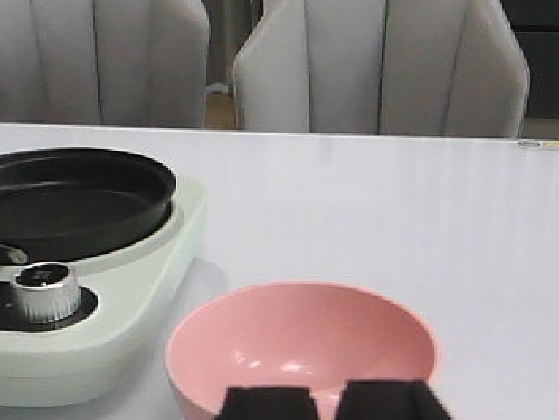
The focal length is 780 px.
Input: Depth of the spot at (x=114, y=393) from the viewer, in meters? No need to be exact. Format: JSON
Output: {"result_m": 0.44}
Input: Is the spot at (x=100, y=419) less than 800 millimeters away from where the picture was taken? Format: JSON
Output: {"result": true}
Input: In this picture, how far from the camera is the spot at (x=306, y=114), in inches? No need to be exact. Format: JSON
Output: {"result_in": 52}
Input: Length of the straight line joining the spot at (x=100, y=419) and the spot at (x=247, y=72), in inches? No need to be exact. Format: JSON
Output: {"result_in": 36}
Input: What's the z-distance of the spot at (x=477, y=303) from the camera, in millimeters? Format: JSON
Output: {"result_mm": 535}
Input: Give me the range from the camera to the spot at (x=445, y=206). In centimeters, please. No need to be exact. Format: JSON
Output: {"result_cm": 70}
